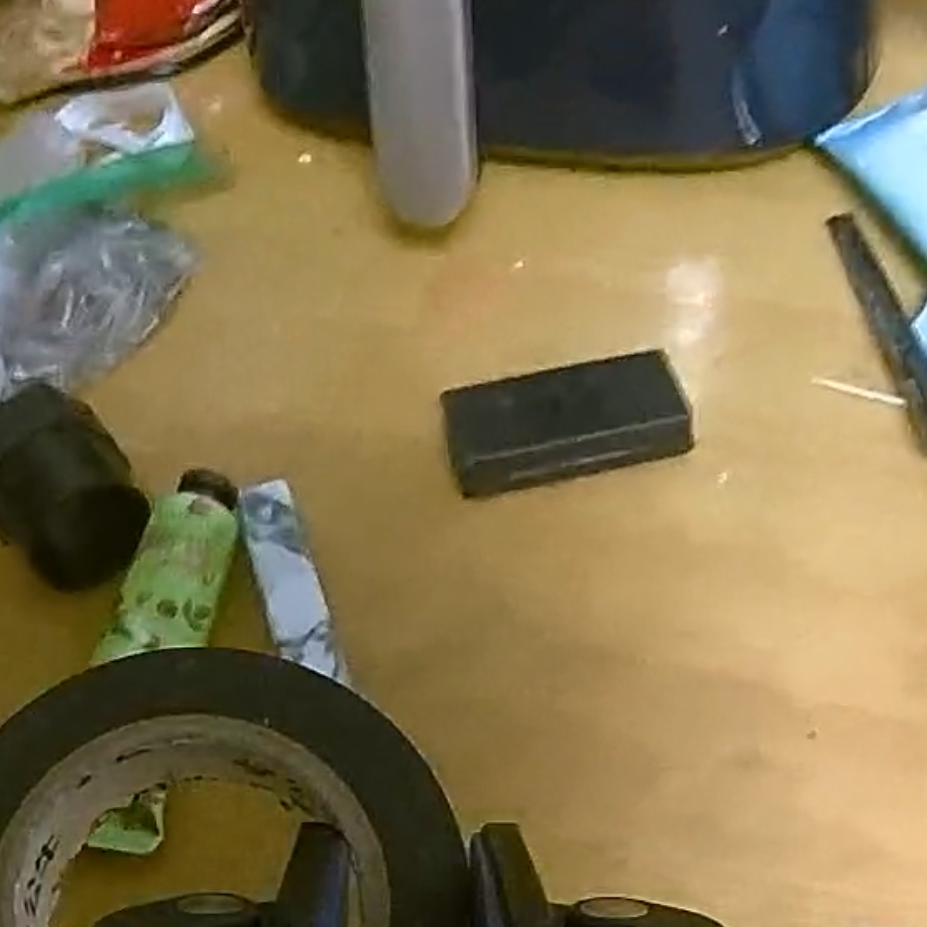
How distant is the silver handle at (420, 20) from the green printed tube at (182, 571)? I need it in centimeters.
17.8 centimeters
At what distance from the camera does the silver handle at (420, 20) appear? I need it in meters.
0.351 meters
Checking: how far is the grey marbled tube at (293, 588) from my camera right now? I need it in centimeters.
33.0 centimeters
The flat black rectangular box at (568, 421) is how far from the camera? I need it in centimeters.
35.0 centimeters
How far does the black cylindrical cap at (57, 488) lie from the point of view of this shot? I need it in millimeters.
327 millimeters
